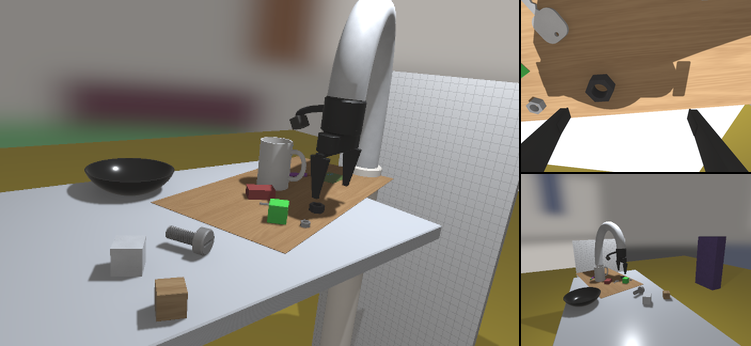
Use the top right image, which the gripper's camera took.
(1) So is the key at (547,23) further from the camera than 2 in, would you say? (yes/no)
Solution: yes
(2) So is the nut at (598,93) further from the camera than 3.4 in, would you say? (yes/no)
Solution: yes
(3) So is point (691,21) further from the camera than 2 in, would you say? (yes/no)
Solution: yes
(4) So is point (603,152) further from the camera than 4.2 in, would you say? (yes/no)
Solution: yes
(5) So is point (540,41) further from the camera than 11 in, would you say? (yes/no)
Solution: no
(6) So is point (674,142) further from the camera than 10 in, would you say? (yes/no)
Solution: no
